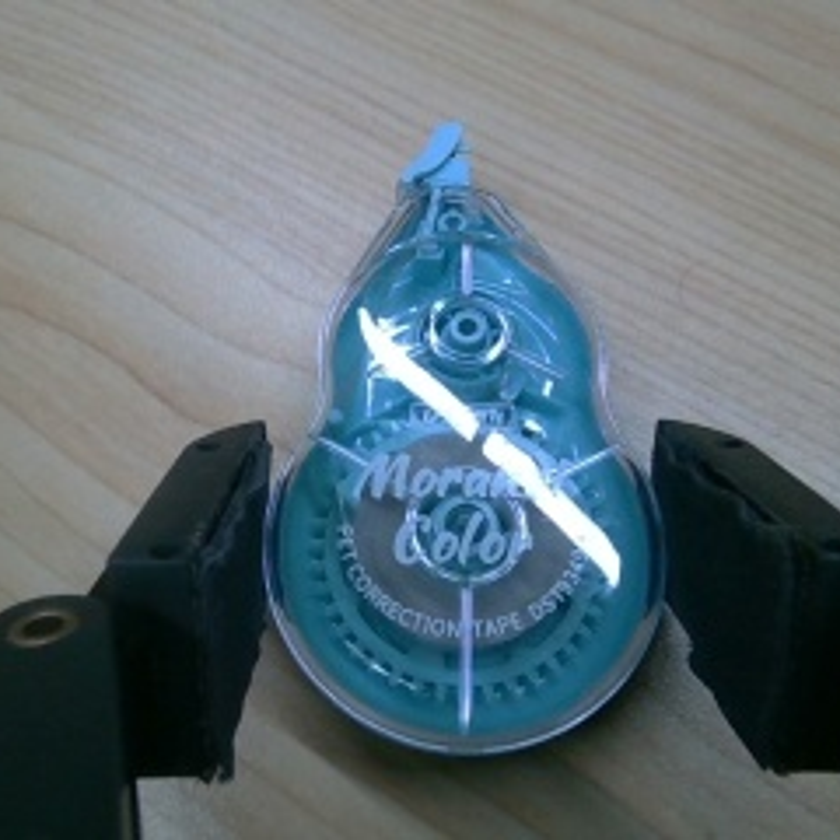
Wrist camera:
(1) Along whichever side is longest, how long is the teal correction tape dispenser, in cm? Use a full sentence.
Solution: Based on the photo, the length of the teal correction tape dispenser is estimated at 5.9cm.
(2) In the real world, how wide is the teal correction tape dispenser, in cm? Use a full sentence.
Solution: Width-wise, the teal correction tape dispenser comes in at 4.1cm.
